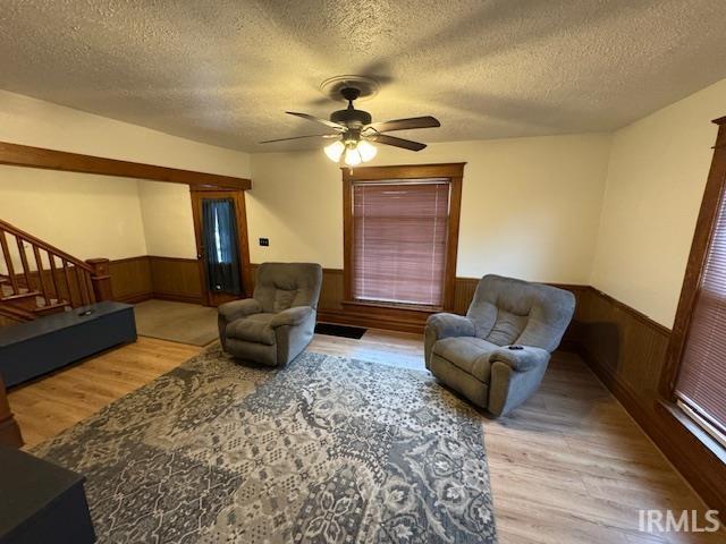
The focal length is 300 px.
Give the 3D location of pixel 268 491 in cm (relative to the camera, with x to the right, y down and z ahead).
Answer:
(-55, 128, 174)

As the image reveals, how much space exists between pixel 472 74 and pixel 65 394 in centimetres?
408

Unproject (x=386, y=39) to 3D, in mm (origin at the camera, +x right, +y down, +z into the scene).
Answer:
(109, -1096, 1403)

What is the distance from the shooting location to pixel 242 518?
5.20ft

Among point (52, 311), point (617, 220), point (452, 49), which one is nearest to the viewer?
point (452, 49)

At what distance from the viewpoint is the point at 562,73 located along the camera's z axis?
5.71 ft

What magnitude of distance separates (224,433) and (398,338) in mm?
2305

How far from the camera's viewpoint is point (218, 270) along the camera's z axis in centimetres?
502

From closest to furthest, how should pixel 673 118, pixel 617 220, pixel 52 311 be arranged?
pixel 673 118 → pixel 617 220 → pixel 52 311

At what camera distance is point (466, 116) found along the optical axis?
2.59 metres

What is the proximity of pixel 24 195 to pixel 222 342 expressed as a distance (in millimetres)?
3617

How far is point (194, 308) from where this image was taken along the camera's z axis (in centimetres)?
511

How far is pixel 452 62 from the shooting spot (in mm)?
1634

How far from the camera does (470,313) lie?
309 cm

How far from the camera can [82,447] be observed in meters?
2.04

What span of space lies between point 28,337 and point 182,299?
9.15 ft

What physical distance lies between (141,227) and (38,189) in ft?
4.88

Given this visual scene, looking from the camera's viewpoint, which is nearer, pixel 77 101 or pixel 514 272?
pixel 77 101

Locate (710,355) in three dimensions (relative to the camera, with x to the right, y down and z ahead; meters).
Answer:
(2.16, 0.52, 1.86)

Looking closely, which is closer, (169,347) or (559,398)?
(559,398)

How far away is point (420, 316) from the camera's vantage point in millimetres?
3992

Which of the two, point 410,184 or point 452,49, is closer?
point 452,49

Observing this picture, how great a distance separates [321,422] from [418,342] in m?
1.82
